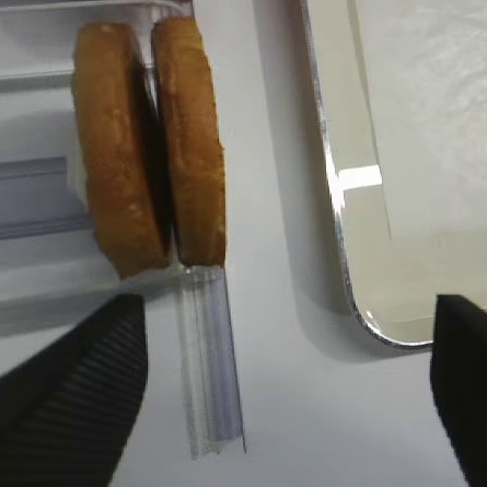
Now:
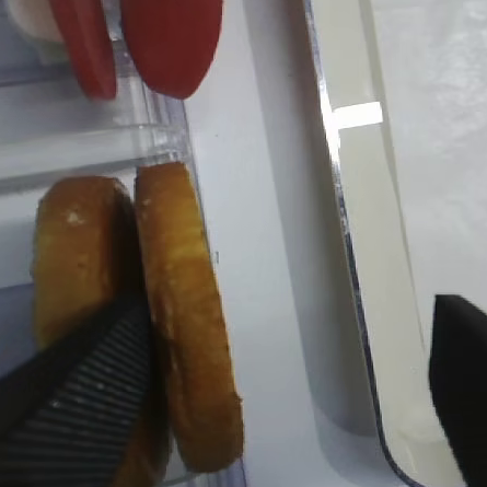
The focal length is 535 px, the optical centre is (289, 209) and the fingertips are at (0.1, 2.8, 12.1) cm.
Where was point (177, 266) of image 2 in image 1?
[181, 49]
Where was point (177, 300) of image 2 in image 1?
[180, 68]
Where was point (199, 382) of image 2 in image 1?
[193, 125]
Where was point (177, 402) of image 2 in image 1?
[176, 144]
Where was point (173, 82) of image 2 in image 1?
out of view
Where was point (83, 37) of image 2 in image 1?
out of view
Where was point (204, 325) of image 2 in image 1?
[198, 84]
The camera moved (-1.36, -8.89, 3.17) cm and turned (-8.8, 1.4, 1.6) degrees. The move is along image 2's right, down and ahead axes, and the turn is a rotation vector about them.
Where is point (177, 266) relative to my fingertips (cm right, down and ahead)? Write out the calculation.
In image 1: (181, 49)
Lens distortion: small
With the camera's turn undone = (181, 49) rotated by (8.8, -1.4, -1.6) degrees = (154, -43)
Parallax in y = -43 - 266 = -309 px
Pixels from centre = -43 - 209 = -252 px
Depth = (focal length × move down - pixels from centre × move ahead) / parallax = (535 × (-8.89) - (-252) × 3.17) / (-309) = (-4756.15 - (-798.84)) / (-309) = -3957.31 / (-309) = 12.8 cm
Right of the camera = (x - centre x) × depth / focal length = (177 - 289) × 12.8 / 535 = -2.7 cm
Down from the camera = (y - centre y) × depth / focal length = (266 - 209) × 12.8 / 535 = 1.4 cm
Offset = (right, down, depth) - fingertips = (-2.7, 1.4, 12.8) - (0.1, 2.8, 12.1) = (-2.8, -1.4, 0.7) cm
Would closing now pinch that exact spot? maybe
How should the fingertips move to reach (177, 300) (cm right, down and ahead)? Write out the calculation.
In image 1: (180, 68)
Lens distortion: small
With the camera's turn undone = (180, 68) rotated by (8.8, -1.4, -1.6) degrees = (155, -22)
Parallax in y = -22 - 300 = -322 px
Pixels from centre = -22 - 209 = -231 px
Depth = (focal length × move down - pixels from centre × move ahead) / parallax = (535 × (-8.89) - (-231) × 3.17) / (-322) = (-4756.15 - (-732.27)) / (-322) = -4023.88 / (-322) = 12.5 cm
Right of the camera = (x - centre x) × depth / focal length = (177 - 289) × 12.5 / 535 = -2.6 cm
Down from the camera = (y - centre y) × depth / focal length = (300 - 209) × 12.5 / 535 = 2.1 cm
Offset = (right, down, depth) - fingertips = (-2.6, 2.1, 12.5) - (0.1, 2.8, 12.1) = (-2.7, -0.7, 0.4) cm
Would closing now pinch that exact spot? maybe
